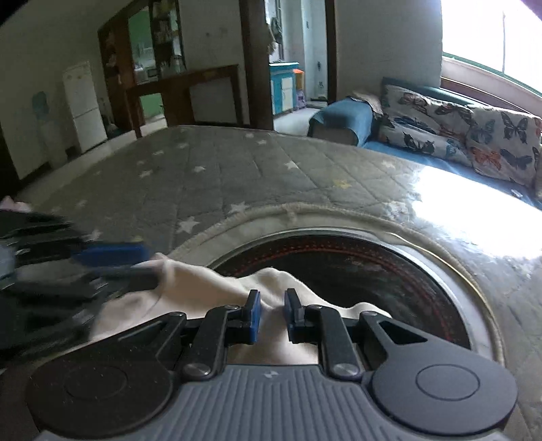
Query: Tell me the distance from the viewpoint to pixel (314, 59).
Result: 3443 millimetres
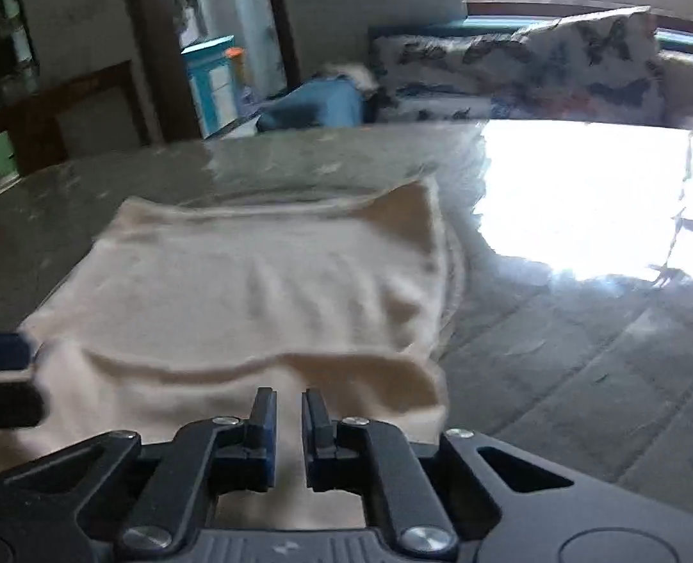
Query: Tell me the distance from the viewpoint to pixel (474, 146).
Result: 481 millimetres
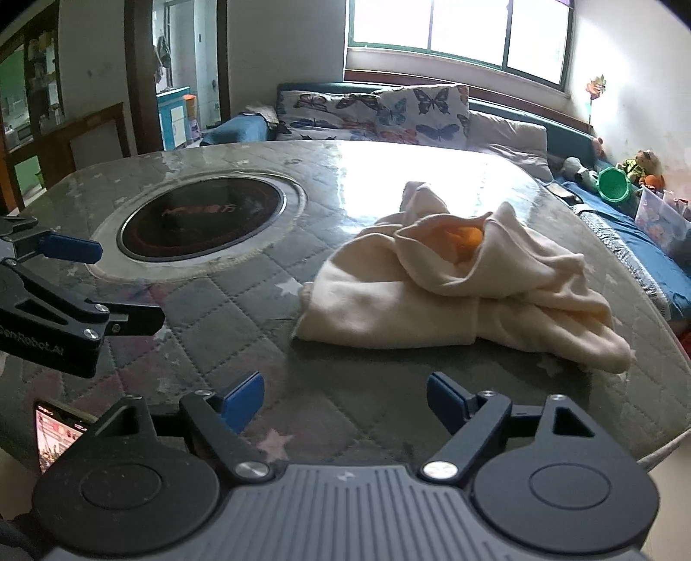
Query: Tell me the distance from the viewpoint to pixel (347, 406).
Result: 195 millimetres
